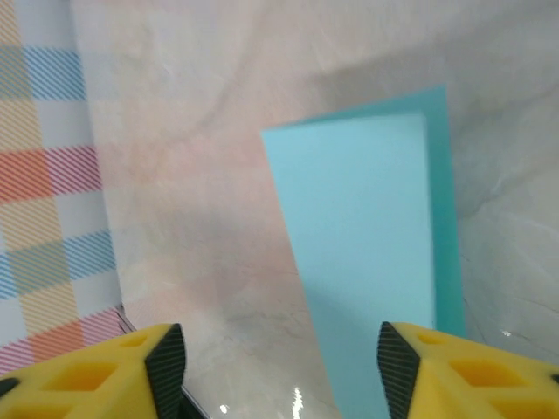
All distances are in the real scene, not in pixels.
measured distance pixel (458, 197) to pixel (407, 93) - 0.054 m
pixel (528, 98) range from camera - 0.127 m
nearer of pixel (458, 197) and pixel (258, 367) - pixel (458, 197)
nearer to lens (pixel (480, 27) / pixel (410, 104)) - pixel (480, 27)
pixel (407, 93) z-depth - 0.161 m
depth of pixel (476, 219) - 0.149 m
pixel (480, 27) to pixel (258, 367) straight line - 0.304 m
